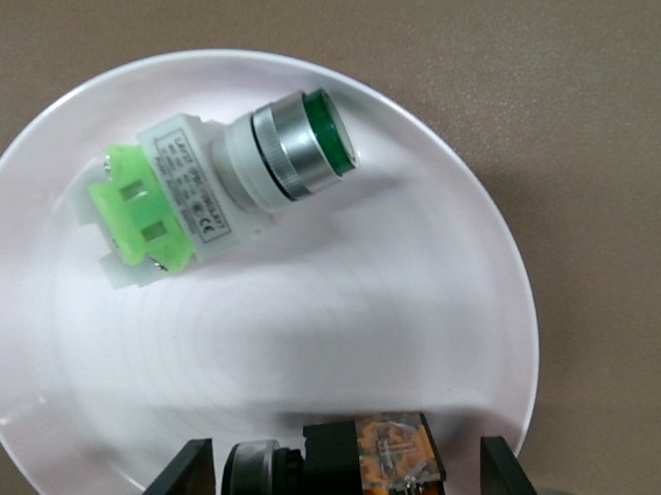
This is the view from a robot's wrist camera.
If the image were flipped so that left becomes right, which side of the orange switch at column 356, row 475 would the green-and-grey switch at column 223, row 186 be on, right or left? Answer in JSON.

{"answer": "right"}

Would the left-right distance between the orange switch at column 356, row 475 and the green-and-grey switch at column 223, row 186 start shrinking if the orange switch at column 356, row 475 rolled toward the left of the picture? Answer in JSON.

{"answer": "yes"}

